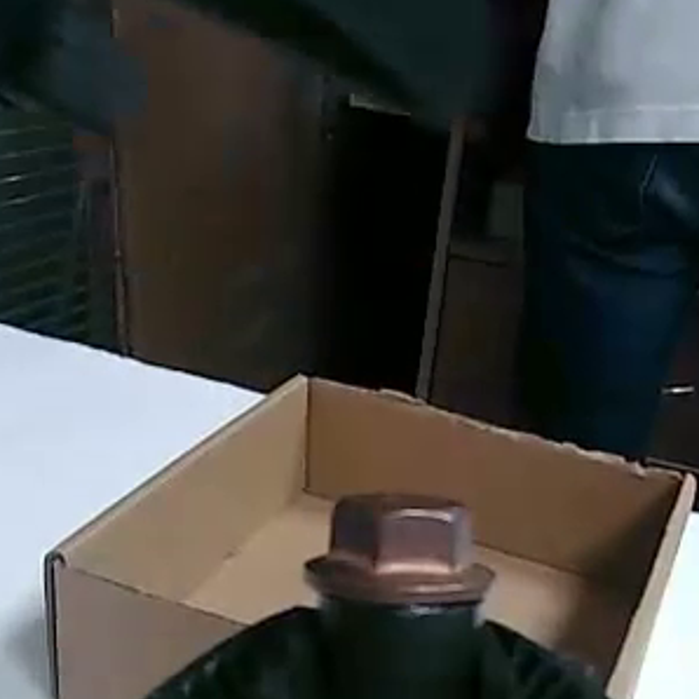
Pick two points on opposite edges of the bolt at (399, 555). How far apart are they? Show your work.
Physical span ≈ 1.3 cm
Edge pixels: (399, 496), (399, 604)
Apparent span = 604 − 496 = 108 px
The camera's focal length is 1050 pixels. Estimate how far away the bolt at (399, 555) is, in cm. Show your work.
Distance from the camera = focal length × physical span / apparent span = 1050 × 1.3 / 108 = 12.6 cm
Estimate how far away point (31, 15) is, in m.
0.13
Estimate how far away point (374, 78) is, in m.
0.10
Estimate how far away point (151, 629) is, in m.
0.29
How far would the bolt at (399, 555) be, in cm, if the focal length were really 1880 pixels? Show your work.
Distance from the camera = focal length × physical span / apparent span = 1880 × 1.3 / 108 = 22.6 cm
